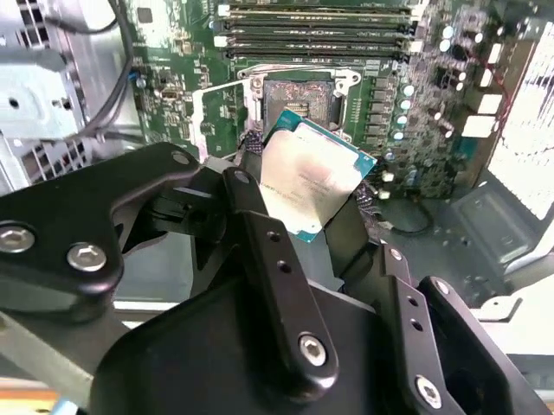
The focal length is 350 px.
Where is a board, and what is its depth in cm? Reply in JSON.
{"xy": [364, 67], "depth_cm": 28.1}
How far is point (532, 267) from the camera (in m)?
0.220
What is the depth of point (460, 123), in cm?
28.8
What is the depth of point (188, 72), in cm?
28.7
